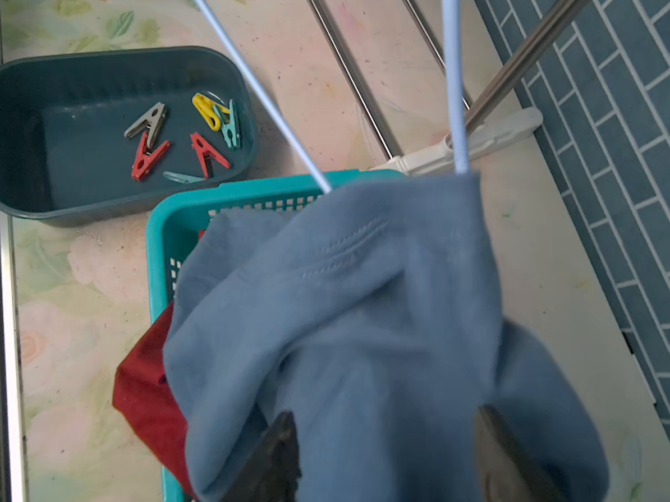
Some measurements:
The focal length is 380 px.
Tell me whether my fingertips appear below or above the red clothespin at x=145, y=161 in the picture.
Below

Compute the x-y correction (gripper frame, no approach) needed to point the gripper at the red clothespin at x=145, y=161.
Left 269 mm, down 61 mm

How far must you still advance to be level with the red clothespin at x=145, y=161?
344 mm

